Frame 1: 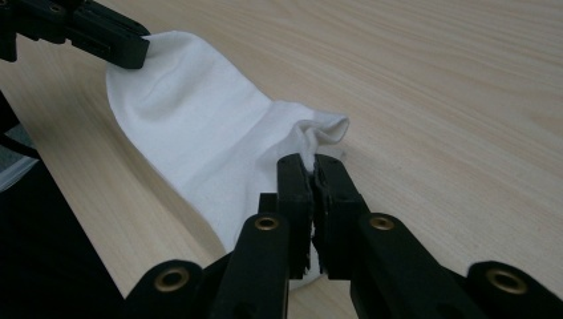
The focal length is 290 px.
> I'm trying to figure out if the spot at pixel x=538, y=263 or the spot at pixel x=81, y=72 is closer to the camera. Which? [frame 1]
the spot at pixel x=538, y=263
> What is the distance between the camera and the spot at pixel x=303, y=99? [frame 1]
roughly 8.5 in
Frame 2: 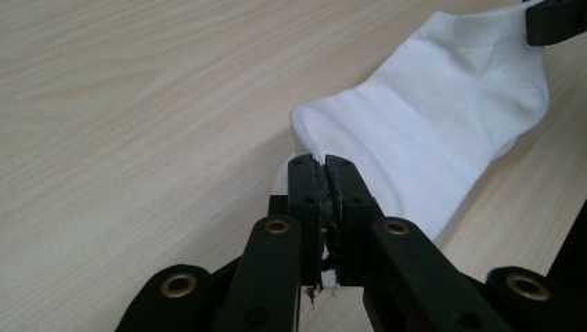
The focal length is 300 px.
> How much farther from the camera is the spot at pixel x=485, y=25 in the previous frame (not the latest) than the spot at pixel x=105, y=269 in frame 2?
3.6 in
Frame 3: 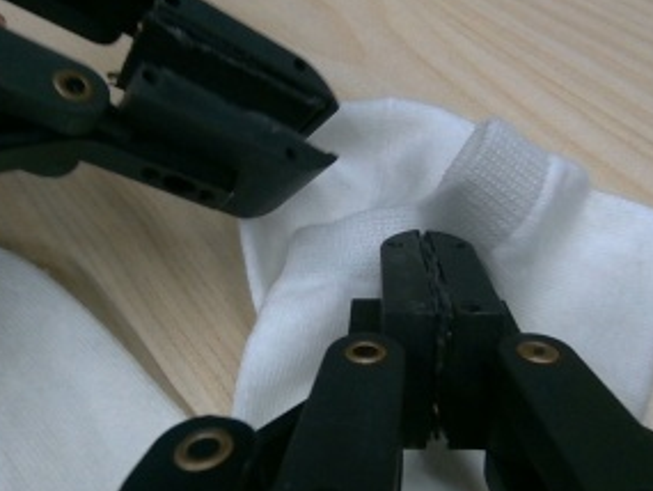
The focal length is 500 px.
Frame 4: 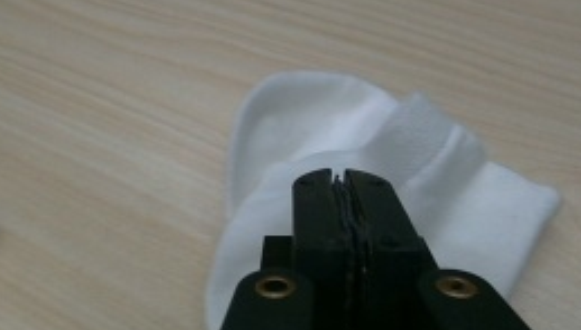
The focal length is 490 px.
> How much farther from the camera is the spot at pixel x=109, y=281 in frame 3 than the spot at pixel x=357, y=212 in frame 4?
1.9 in
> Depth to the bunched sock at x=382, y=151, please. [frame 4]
roughly 5.5 in
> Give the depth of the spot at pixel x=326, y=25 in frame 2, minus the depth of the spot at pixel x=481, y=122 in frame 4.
2.4 in
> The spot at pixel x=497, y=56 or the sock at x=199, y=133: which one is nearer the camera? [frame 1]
the sock at x=199, y=133
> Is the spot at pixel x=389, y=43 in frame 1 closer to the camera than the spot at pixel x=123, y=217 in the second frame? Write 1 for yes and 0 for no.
0
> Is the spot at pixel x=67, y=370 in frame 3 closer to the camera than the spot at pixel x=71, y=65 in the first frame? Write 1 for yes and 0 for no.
1
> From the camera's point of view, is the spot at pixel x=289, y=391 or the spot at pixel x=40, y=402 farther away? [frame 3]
the spot at pixel x=40, y=402
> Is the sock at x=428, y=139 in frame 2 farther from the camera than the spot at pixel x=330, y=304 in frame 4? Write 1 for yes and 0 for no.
1
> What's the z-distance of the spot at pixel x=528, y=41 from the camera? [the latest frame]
roughly 7.8 in
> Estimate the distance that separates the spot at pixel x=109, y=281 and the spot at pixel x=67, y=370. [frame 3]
roughly 0.9 in
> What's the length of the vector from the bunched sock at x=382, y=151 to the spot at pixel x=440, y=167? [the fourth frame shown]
roughly 0.7 in
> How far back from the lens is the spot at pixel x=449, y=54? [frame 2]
roughly 7.0 in
